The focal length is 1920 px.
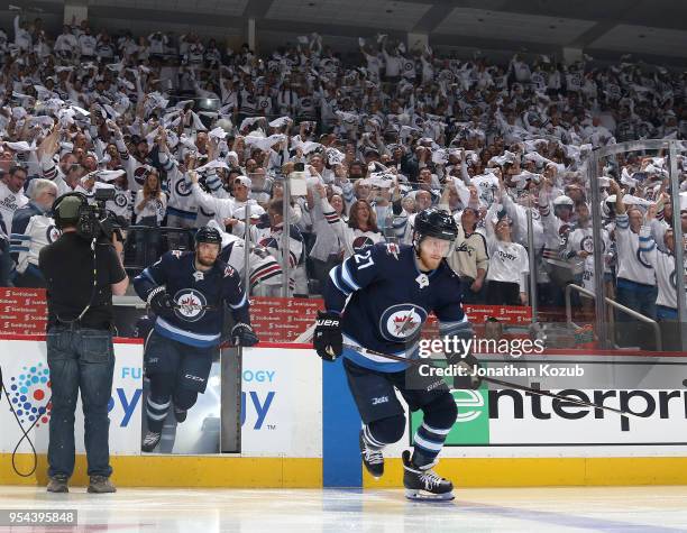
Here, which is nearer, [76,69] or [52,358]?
[52,358]

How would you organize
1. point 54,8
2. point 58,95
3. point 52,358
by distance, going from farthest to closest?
point 54,8, point 58,95, point 52,358

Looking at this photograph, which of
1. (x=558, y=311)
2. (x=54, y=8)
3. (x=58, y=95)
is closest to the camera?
(x=558, y=311)

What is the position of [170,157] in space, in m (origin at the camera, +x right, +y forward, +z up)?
(-2.05, 22.69, 1.29)

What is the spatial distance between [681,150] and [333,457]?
3838 millimetres

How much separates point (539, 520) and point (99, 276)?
14.1ft

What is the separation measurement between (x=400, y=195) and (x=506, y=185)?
8.51ft

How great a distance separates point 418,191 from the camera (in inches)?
659

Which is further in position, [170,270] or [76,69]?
[76,69]

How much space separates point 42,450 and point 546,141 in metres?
19.9

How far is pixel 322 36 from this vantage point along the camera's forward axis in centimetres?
4559

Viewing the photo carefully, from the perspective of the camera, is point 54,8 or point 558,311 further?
point 54,8

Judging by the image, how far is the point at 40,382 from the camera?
13453 mm

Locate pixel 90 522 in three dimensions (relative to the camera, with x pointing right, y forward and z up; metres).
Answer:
(-1.05, 7.98, -1.07)

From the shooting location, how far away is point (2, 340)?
13.4 m

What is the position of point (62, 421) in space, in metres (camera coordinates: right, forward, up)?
(-1.76, 11.96, -0.97)

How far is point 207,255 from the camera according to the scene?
46.0ft

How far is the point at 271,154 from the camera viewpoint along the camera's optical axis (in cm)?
2453

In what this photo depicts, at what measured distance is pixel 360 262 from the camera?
36.5ft

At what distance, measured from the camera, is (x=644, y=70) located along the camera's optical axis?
49437 mm

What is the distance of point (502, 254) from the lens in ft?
53.6

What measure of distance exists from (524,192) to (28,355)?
5.39 meters

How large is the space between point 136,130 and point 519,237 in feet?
39.2
